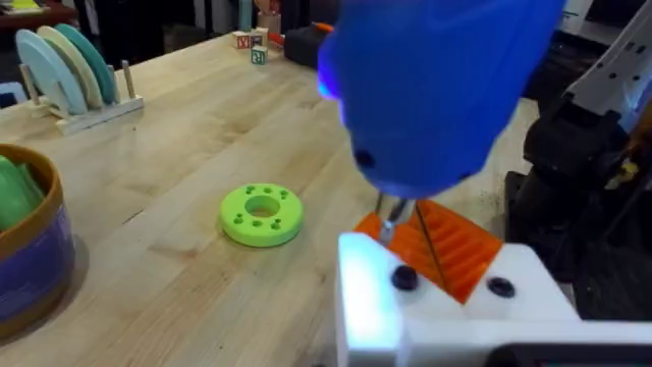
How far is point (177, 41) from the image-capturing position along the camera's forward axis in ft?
7.496

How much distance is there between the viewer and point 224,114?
0.603m

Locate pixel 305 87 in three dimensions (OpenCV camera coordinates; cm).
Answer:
(-3.6, -20.1, 74.5)

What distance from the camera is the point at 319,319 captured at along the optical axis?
32.3 cm

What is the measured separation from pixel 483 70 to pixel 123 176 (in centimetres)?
45.7

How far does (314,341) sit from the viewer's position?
0.306 meters

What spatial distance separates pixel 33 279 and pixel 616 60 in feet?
1.681

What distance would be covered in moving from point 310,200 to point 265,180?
0.066 meters

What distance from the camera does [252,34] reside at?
2.910ft

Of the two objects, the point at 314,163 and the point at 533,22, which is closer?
the point at 533,22

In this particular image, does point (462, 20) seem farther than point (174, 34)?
No

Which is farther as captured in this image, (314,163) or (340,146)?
(340,146)

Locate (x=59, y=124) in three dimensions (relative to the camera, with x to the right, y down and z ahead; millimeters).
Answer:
(-350, -83, 491)

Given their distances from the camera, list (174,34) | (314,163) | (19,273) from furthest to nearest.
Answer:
(174,34), (314,163), (19,273)

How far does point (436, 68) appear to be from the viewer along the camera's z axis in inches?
2.91

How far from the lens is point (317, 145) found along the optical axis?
0.564 m

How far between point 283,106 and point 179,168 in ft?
0.817

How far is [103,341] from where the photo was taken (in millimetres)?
282

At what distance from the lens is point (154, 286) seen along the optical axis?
0.327m

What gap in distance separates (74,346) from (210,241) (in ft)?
0.458

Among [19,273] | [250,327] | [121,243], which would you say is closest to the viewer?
[19,273]

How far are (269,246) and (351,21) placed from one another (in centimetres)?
32.5

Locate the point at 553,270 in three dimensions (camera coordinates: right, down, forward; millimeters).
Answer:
(245, 89, 393)
